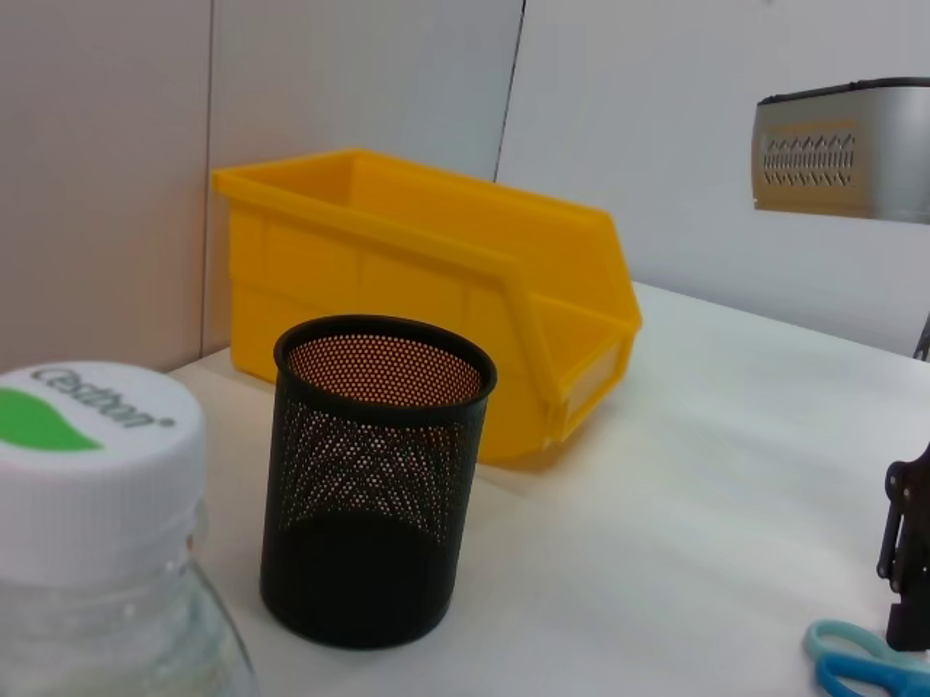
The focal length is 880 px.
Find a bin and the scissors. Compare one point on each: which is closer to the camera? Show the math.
Bin: pixel (353, 231), depth: about 44.3 cm
Scissors: pixel (887, 668), depth: about 35.4 cm
Depths: 35.4 < 44.3
Closer to the camera: scissors
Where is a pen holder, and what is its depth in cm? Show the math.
Position in the image: (350, 555)
Opposite edges: (367, 646), (388, 319)
Apparent span = sqrt((388 - 367)^2 + (646 - 319)^2) = 328 px
True span: about 12.7 cm
Distance from the camera = focal length * true span / apparent span = 880 * 12.7 / 328 = 34.1 cm
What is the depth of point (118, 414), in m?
0.115
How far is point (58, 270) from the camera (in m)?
0.425
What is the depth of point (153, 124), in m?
0.451
